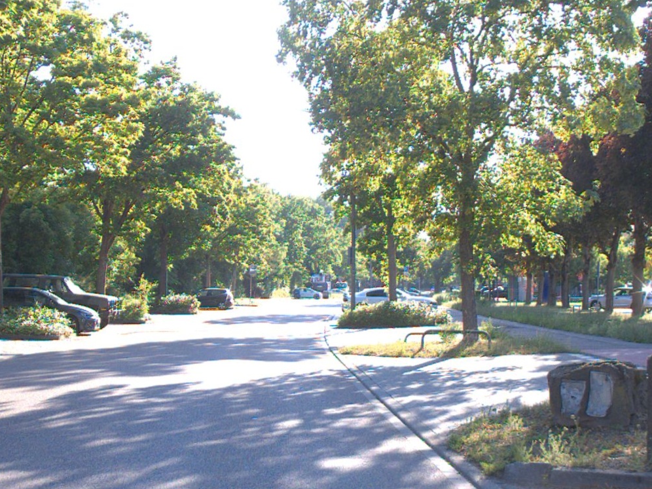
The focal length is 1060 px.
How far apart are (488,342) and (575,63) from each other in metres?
6.26

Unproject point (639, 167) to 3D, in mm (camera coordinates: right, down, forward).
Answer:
(9974, -2324, 34565)

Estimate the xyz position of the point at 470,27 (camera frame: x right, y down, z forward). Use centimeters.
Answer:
(288, -413, 2141)

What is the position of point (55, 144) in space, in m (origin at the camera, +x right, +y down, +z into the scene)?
(-7.49, -2.64, 28.96)

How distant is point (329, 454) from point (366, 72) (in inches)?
652

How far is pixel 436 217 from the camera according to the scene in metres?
24.5

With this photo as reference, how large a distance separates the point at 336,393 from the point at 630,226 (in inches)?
1399

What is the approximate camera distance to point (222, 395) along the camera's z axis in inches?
564

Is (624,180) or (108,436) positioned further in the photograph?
(624,180)

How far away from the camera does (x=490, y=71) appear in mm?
22334

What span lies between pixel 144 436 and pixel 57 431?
37.3 inches

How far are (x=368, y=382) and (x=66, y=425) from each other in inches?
253

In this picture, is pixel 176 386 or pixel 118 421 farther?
pixel 176 386

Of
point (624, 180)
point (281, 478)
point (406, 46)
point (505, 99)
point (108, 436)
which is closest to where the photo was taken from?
point (281, 478)

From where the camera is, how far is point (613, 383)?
33.9 ft

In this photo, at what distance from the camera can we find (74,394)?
13981 millimetres

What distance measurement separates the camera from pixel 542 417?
11313 millimetres

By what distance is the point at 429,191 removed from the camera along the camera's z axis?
79.0 ft

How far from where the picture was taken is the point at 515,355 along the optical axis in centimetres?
2084

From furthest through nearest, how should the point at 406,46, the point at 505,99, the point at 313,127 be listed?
the point at 313,127 → the point at 406,46 → the point at 505,99

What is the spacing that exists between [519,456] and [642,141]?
88.0ft

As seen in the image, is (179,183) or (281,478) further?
(179,183)

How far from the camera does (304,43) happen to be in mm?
24357
